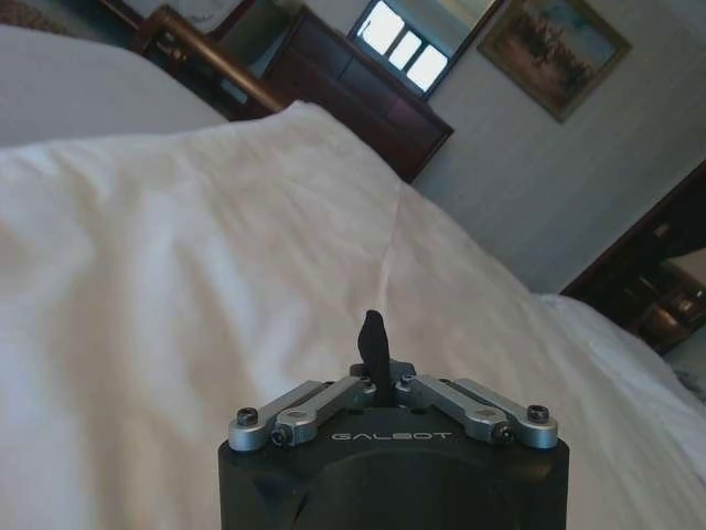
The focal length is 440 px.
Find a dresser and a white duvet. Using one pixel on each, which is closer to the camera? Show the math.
Dresser: at (317, 66), depth: about 261.6 cm
White duvet: at (190, 275), depth: about 28.0 cm
Compare the depths: 28.0 < 261.6
Closer: white duvet
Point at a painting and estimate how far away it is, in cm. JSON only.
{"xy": [555, 46], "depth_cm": 288.5}
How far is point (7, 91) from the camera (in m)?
0.643
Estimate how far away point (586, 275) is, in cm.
333.8
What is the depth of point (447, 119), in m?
3.106
